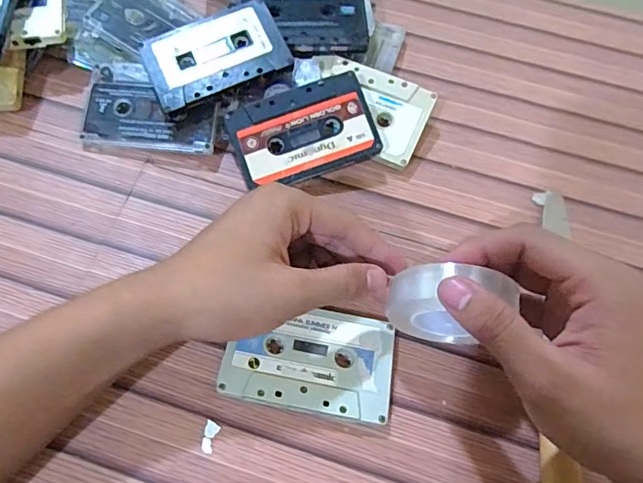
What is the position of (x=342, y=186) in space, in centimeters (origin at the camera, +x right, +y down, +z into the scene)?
(1.4, -3.9, 37.2)

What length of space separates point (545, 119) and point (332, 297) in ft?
0.88

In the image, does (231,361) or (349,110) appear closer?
(231,361)

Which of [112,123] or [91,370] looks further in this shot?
[112,123]

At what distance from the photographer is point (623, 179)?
410mm

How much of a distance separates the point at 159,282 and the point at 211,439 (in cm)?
10.2

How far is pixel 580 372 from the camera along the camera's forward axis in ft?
0.71

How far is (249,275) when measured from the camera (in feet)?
0.80

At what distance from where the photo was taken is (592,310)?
0.23 metres

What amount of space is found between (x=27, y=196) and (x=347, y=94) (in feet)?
0.78

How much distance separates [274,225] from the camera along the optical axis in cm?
25.8

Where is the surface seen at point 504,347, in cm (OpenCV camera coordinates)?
(8.0, 4.7, 22.8)

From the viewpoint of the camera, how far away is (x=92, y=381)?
9.18 inches

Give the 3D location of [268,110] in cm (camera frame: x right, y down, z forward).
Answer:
(-3.9, -9.3, 36.3)

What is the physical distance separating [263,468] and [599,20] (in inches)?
18.93

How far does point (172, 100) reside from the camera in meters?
0.35

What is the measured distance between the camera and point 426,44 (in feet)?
1.50

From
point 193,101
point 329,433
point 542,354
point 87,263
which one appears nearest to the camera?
point 542,354

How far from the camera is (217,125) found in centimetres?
36.6

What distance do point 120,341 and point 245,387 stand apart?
0.276 feet

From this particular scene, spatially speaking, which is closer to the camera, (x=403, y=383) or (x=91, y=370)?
(x=91, y=370)

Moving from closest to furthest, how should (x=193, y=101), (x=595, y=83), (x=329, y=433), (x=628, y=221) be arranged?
(x=329, y=433) < (x=193, y=101) < (x=628, y=221) < (x=595, y=83)
